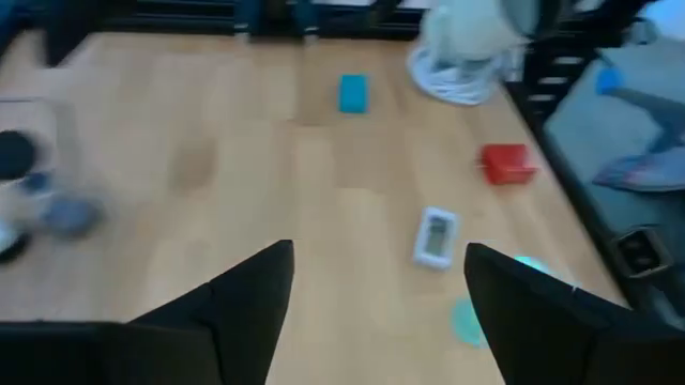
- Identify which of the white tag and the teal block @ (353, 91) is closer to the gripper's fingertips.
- The white tag.
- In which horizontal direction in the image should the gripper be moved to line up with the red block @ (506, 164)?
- Right.
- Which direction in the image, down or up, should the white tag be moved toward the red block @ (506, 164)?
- Up.
